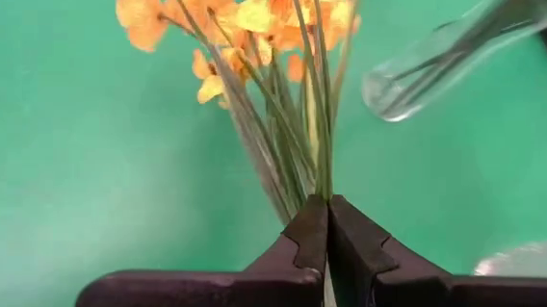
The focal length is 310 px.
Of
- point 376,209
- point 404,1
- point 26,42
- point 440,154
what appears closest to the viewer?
point 26,42

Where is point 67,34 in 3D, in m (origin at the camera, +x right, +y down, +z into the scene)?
(-0.132, -0.077, 0.205)

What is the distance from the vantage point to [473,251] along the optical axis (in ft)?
0.931

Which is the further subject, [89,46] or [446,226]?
[446,226]

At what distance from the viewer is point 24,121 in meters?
0.180

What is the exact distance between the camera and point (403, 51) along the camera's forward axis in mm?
339

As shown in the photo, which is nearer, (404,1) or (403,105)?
(403,105)

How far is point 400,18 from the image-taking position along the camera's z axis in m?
0.355

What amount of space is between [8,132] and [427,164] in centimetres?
31.5

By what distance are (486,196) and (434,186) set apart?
0.074 metres

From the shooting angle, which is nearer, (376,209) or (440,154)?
(376,209)

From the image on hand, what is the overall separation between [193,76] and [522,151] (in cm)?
38.7

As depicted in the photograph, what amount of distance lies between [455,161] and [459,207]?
4.8 centimetres

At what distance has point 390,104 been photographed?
0.956 ft

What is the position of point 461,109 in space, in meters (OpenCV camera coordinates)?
(0.213, -0.050, 0.341)

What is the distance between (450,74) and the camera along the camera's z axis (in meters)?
0.257

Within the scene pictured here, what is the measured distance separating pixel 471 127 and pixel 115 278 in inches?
15.23

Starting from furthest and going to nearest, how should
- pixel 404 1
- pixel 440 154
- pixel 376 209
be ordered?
1. pixel 404 1
2. pixel 440 154
3. pixel 376 209

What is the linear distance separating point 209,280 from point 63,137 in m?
0.189

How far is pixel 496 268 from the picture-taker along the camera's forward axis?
0.958ft

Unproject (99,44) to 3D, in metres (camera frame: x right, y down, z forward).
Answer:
(-0.115, -0.072, 0.211)

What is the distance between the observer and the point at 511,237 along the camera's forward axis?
31.1 cm

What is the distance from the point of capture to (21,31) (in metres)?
0.196
